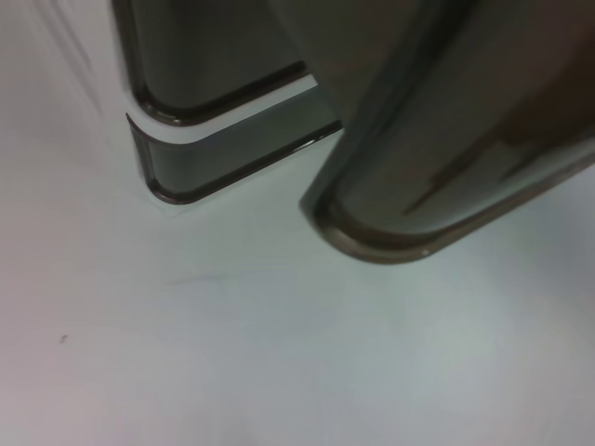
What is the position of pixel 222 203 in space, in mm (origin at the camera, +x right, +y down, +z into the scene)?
(-40, -14, 305)

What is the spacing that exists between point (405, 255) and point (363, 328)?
0.209m

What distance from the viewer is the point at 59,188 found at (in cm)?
29.8

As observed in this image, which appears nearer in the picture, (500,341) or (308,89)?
(308,89)

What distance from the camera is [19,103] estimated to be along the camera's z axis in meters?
0.300

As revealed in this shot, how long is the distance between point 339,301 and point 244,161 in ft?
0.298

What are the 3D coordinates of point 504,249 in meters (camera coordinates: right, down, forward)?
(0.116, 0.011, 0.320)

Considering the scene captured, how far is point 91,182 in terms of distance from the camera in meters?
0.299

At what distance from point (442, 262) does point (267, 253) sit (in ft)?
0.318

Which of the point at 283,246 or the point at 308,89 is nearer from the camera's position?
the point at 308,89

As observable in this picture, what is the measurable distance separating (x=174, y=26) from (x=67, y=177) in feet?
0.554

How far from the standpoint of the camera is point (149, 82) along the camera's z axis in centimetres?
18.5

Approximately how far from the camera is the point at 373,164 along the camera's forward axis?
8.2 centimetres

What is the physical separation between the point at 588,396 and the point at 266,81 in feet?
0.831

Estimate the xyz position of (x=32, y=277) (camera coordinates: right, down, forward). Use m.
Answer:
(-0.135, 0.024, 0.293)

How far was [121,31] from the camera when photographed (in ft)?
0.533

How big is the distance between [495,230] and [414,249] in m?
0.235

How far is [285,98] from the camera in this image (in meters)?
0.220

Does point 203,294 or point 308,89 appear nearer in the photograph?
point 308,89

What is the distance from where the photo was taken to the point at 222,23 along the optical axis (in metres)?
0.161

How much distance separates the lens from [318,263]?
0.306 meters
